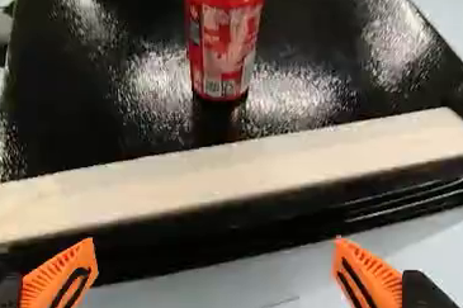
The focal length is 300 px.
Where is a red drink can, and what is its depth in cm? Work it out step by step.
Pixel: (225, 28)
Opposite edges: (185, 23), (259, 23)
Size in the image = 259 - 185 = 74 px
True size ≈ 5.5 cm
Depth = focal length × true size / size in the image = 300 × 5.5 / 74 = 22.3 cm
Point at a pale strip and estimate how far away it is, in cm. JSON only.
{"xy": [225, 178], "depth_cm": 24.6}
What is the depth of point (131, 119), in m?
0.276
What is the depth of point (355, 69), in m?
0.310
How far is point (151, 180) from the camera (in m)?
0.243
